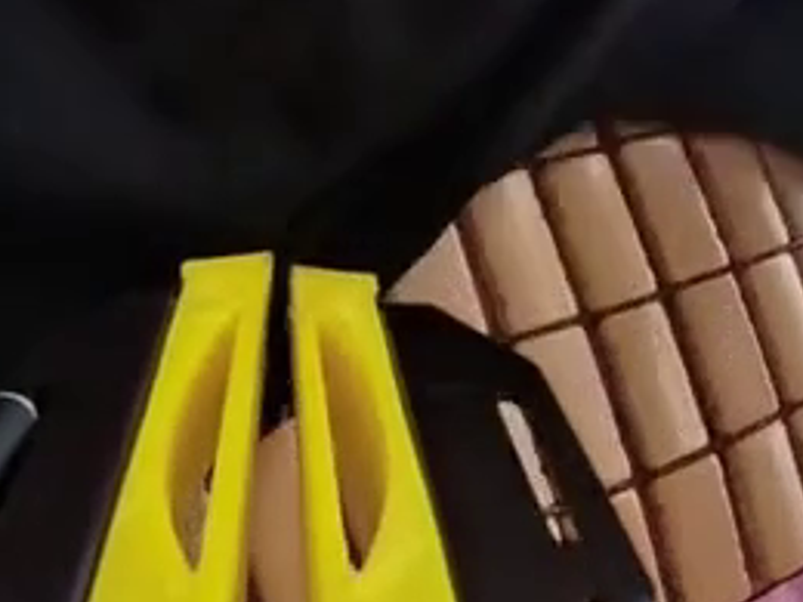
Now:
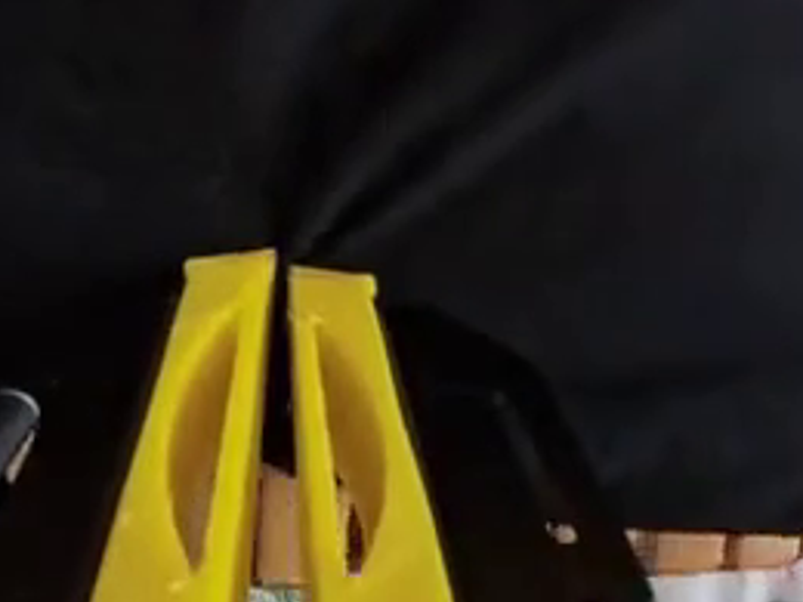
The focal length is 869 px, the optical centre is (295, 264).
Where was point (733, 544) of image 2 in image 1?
out of view
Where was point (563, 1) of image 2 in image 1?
out of view
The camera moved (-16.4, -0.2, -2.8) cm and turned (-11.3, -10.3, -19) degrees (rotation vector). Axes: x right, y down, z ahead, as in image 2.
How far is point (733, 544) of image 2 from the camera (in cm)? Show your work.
Match in image 1: out of view, so can't triangulate
Depth ≈ 21.3 cm
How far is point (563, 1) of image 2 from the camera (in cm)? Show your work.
Match in image 1: out of view, so can't triangulate
Depth ≈ 19.2 cm
